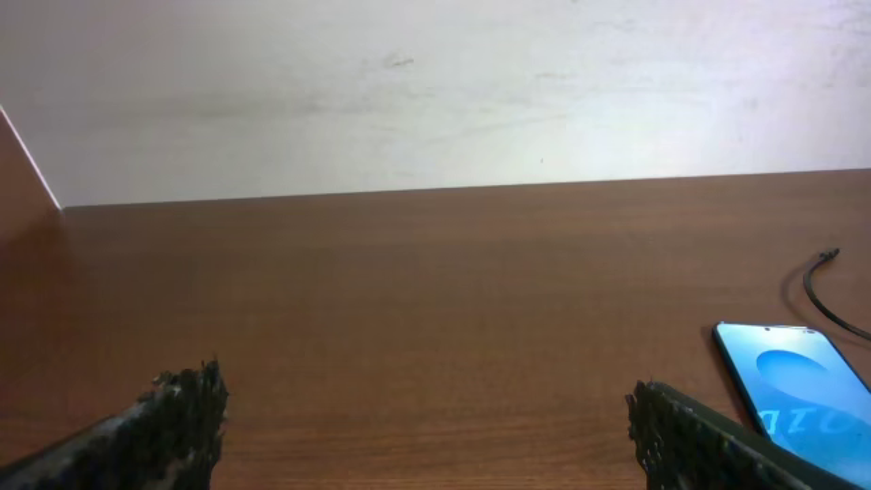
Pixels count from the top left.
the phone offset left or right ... 243 mm to the right
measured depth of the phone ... 286 mm
